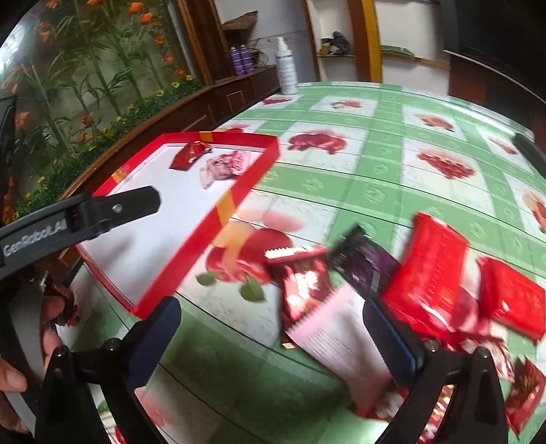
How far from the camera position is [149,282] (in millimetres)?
184

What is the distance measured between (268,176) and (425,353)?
0.245m

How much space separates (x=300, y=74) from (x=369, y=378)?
179.8 centimetres

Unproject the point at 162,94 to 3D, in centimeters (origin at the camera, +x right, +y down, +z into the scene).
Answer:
(-59.3, -70.1, 93.2)

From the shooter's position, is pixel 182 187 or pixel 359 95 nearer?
pixel 182 187

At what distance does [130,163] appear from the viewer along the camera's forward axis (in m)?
0.335

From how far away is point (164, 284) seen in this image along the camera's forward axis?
16.3 cm

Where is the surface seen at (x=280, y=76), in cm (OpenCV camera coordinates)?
(2.2, -40.1, 50.5)

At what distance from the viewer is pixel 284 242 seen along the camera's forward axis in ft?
0.638

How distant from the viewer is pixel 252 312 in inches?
6.07

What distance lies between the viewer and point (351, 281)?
0.495ft

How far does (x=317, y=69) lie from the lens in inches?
45.46

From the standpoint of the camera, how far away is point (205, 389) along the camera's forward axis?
0.380 feet

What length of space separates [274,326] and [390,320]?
0.291ft

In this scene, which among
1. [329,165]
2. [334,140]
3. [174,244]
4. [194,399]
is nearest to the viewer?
[194,399]

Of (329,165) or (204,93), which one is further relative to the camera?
(204,93)

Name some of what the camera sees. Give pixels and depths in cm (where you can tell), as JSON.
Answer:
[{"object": "red snack packet", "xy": [189, 154], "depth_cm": 30.6}, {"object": "red-rimmed white tray", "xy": [239, 183], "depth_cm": 22.8}, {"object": "white spray bottle", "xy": [287, 72], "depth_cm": 49.1}, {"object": "dark red packet", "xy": [303, 285], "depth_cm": 14.5}, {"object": "dark remote", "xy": [533, 154]}]

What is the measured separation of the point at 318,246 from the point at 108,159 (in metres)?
0.968
